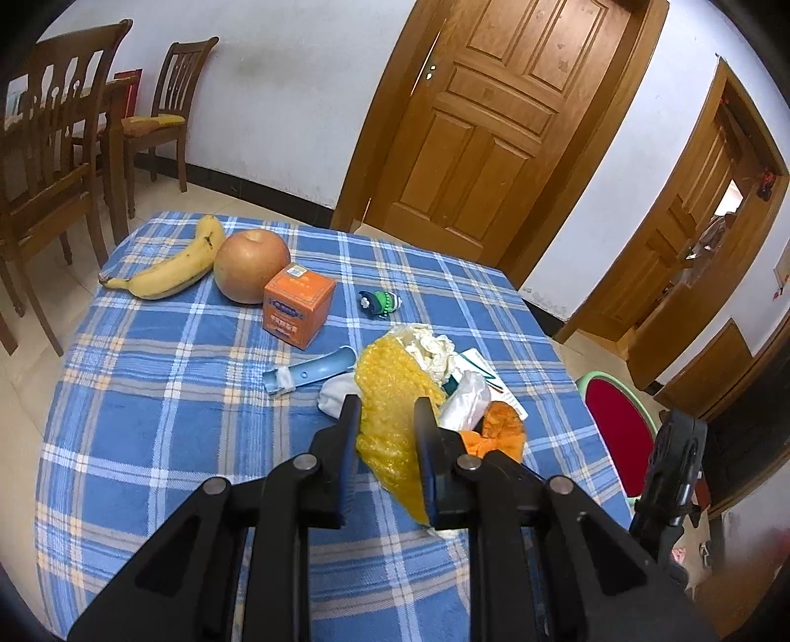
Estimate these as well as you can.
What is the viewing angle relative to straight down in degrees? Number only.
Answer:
50
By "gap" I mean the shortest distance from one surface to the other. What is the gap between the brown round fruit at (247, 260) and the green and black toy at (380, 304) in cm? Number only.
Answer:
7.9
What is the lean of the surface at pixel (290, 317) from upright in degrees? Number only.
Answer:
2
